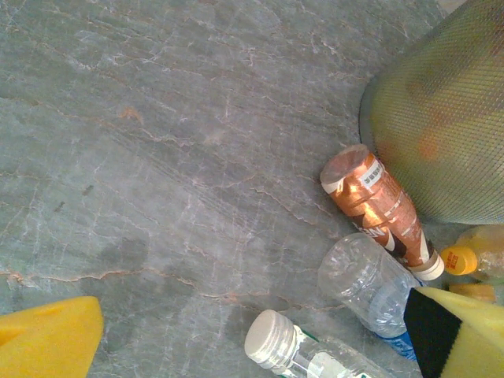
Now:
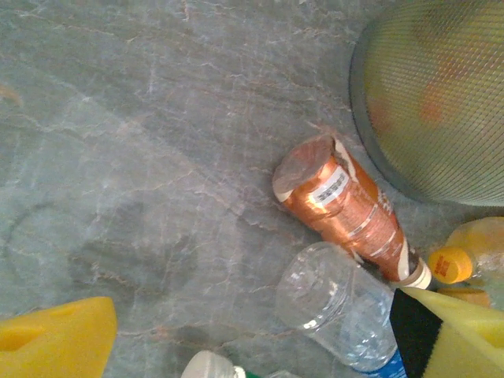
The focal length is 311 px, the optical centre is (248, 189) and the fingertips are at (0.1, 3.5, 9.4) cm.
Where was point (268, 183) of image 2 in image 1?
[311, 188]
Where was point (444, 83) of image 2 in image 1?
[436, 127]
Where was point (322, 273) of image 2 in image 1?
[356, 258]
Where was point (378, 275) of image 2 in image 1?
[401, 261]
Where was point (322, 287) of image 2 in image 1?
[356, 268]
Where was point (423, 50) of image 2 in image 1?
[416, 103]
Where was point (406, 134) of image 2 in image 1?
[408, 166]
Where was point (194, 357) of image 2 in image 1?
[260, 315]
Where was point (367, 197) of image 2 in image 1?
[395, 185]
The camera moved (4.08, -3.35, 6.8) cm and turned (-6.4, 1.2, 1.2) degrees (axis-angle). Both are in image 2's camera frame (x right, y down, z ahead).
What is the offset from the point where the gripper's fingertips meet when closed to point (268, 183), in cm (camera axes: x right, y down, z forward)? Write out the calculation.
Match in image 1: (311, 188)
Lens distortion: small
Without the rotation = (311, 188) rotated by (6.4, -1.2, -1.2) degrees = (304, 152)
Parallax in x = 304 − 268 = 36 px
Pixels from centre = 304 − 248 = 56 px
Depth = (focal length × move right − pixels from centre × move ahead) / parallax = (311 × 4.08 − 56 × 6.8) / 36 = (1268.88 − 380.8) / 36 = 888.08 / 36 = 24.7 cm
Right of the camera = (x − centre x) × depth / focal length = (268 − 248) × 24.7 / 311 = 1.6 cm
Down from the camera = (y − centre y) × depth / focal length = (183 − 189) × 24.7 / 311 = -0.5 cm
From the fingertips = (right, down, depth) − fingertips = (1.6, -0.5, 24.7) − (0.1, 3.5, 9.4) = (1.5, -4.0, 15.3) cm
Between the fingers? no
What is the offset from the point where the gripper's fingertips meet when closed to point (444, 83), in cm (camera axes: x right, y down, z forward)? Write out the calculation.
Match in image 1: (436, 127)
Lens distortion: too large to triangulate
Depth ≈ 20.4 cm
Right of the camera ≈ 13.1 cm
Down from the camera ≈ -7.0 cm
From the fingertips = (right, down, depth) − fingertips = (13.1, -7.0, 20.4) − (0.1, 3.5, 9.4) = (13.0, -10.5, 11.0) cm
Between the fingers? no
